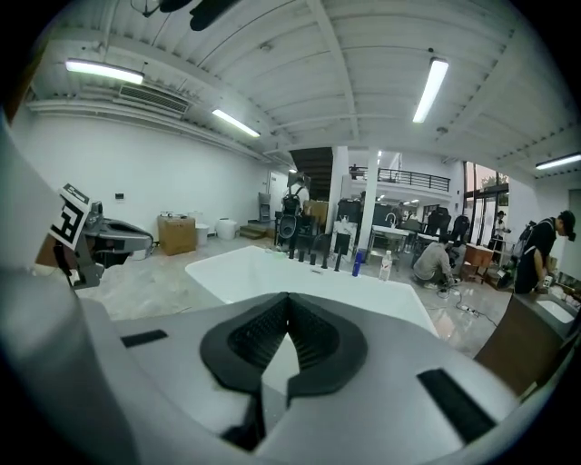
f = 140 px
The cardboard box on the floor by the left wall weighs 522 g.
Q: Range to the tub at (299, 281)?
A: roughly 101cm
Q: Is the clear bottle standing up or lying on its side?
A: The clear bottle is standing upright.
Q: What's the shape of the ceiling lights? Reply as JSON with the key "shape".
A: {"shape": "long narrow bar"}
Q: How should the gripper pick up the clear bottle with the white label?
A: Grip it gently around the middle and keep it upright so it doesn't get crushed or tip over.
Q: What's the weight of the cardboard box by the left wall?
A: The cardboard box weighs 522 g.
